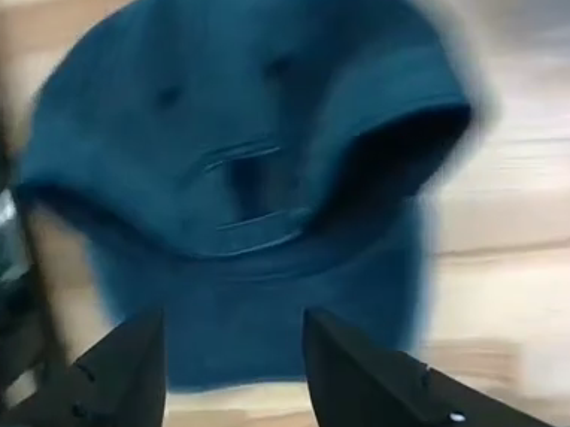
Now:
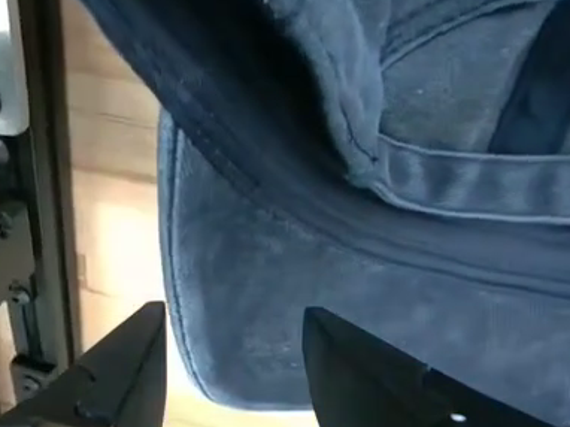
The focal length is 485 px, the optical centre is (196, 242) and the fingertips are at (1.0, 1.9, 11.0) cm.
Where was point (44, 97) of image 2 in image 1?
[31, 257]
